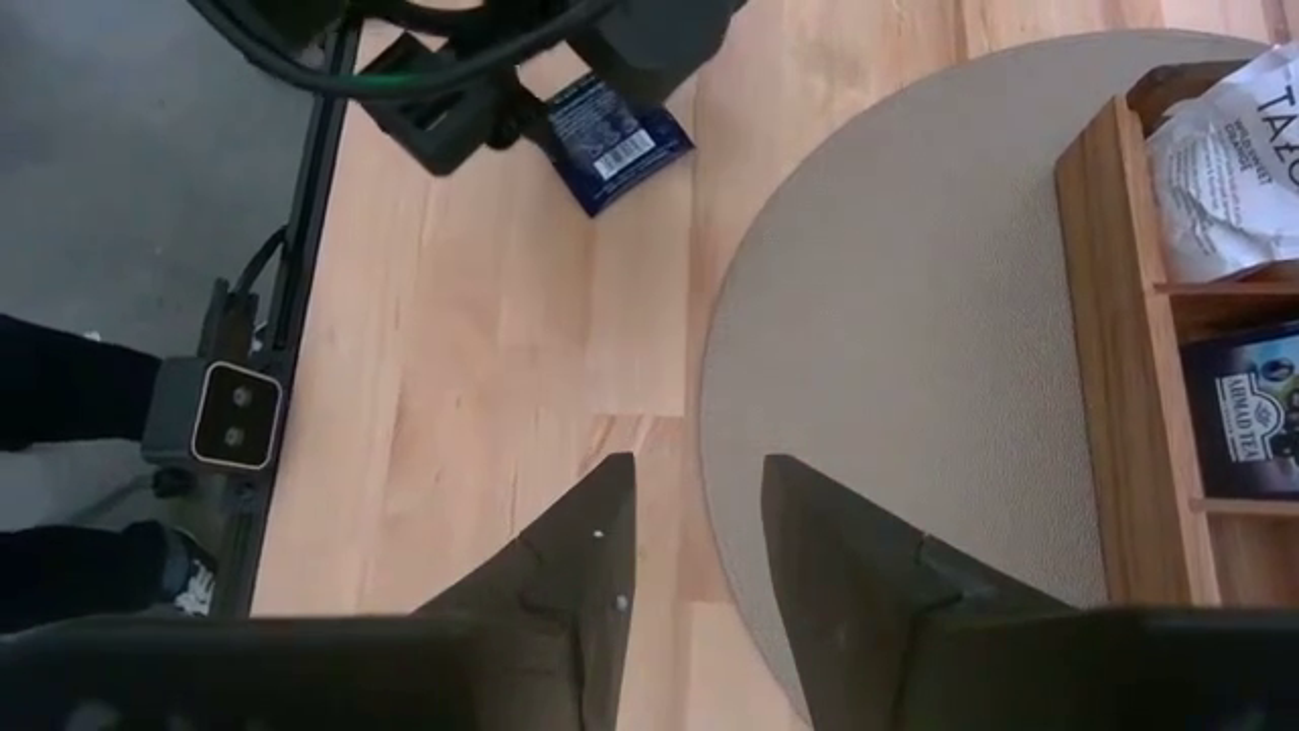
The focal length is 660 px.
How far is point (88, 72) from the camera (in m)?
1.55
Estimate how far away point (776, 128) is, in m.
0.33
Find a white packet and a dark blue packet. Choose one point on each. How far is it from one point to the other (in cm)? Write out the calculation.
White packet: at (1224, 145), depth ≈ 23.6 cm
Dark blue packet: at (616, 145), depth ≈ 32.3 cm
Gap across the image ≈ 22.7 cm
Depth gap = 32.3 − 23.6 = 8.7 cm
Distance = √(gap across the image² + depth gap²) = √(22.7² + 8.7²) = 24.3 cm
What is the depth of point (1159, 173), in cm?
25.6
